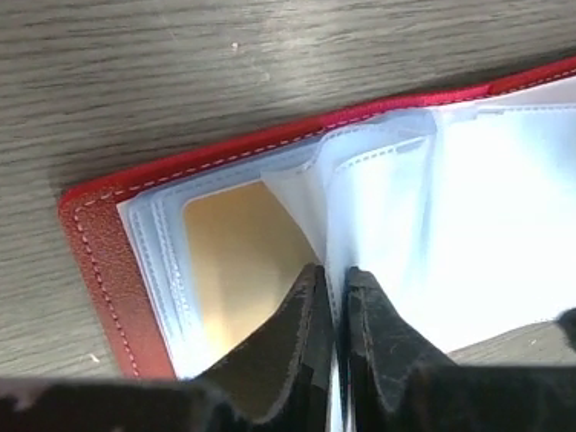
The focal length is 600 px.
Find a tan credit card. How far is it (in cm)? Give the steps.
Pixel: (229, 270)
Edge pixels: (193, 281), (311, 249)
Apparent size = √((311 − 193)² + (281 − 249)²) = 122 px
Physical size ≈ 3.1 cm
Depth = focal length × physical size / apparent size = 600 × 3.1 / 122 = 15.2 cm
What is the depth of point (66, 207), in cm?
12.0
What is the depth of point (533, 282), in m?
0.208
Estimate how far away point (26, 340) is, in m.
0.135
